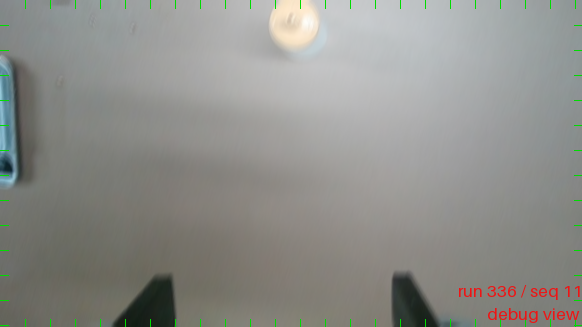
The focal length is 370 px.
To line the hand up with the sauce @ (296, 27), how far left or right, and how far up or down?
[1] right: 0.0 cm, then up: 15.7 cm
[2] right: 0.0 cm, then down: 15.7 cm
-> 1
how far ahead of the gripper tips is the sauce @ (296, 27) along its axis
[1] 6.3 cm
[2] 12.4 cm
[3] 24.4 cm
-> 3
